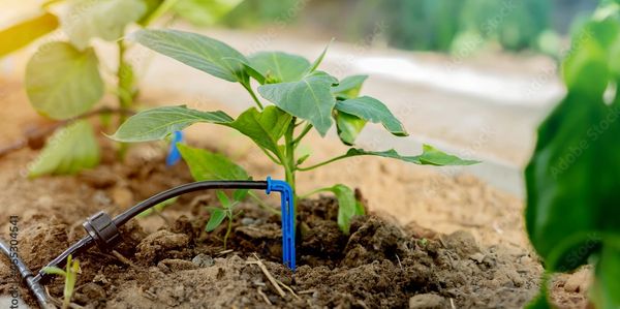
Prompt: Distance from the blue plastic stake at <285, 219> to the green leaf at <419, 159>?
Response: My estimate is 9.1 cm.

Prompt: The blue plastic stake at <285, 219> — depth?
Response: 63.8 cm, roughly.

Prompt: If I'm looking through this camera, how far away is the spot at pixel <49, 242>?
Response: The spot at pixel <49, 242> sits about 65.0 cm away.

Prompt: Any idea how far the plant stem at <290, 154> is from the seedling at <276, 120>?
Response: It's about 4.1 cm.

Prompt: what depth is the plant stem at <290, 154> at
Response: I'd estimate 65.5 cm.

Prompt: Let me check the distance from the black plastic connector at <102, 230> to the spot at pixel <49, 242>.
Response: It comes to 5.5 cm.

